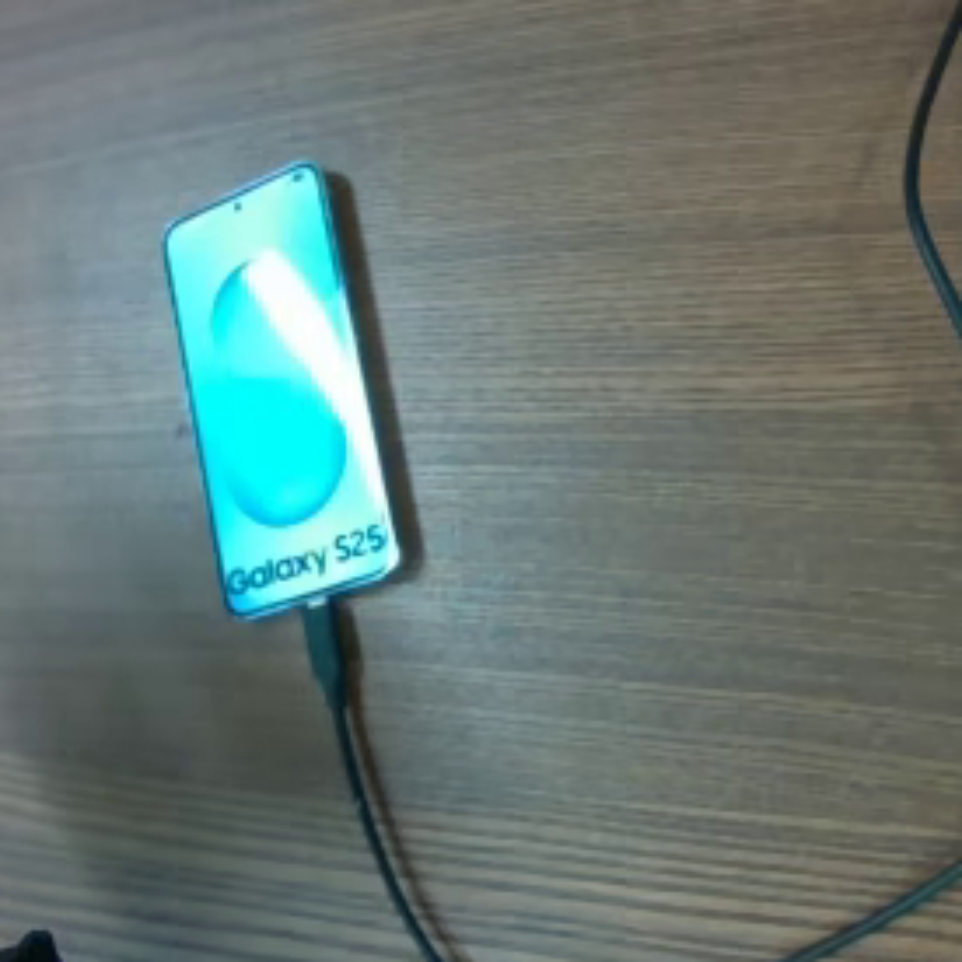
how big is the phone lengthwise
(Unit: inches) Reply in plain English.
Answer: It's 5.6 inches long.
